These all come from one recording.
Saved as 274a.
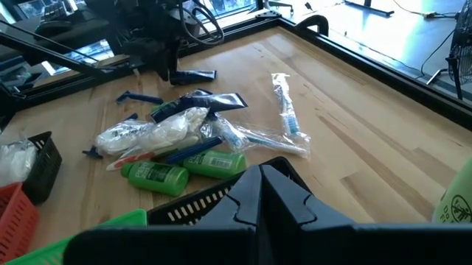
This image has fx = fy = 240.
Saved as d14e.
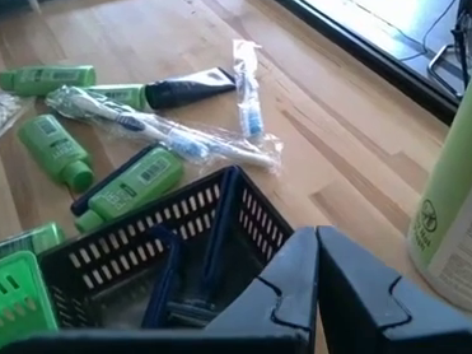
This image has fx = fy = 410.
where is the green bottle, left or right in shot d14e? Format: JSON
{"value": "left"}
